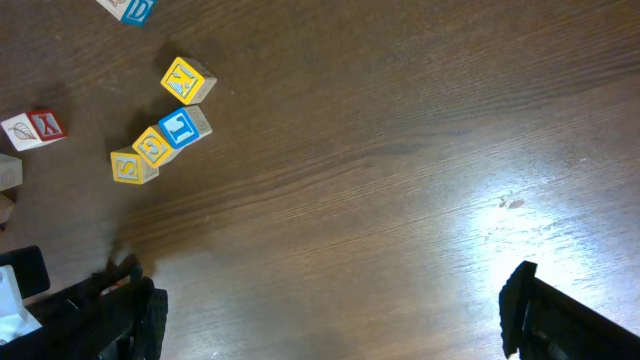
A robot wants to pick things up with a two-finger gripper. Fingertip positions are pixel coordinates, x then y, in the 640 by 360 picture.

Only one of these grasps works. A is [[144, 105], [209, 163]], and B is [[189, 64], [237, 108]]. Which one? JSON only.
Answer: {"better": "A", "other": "finger_hits_object"}

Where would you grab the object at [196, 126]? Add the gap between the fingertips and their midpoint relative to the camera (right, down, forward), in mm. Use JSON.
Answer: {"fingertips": [[153, 114], [201, 154]], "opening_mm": 60, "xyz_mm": [-140, -45, 326]}

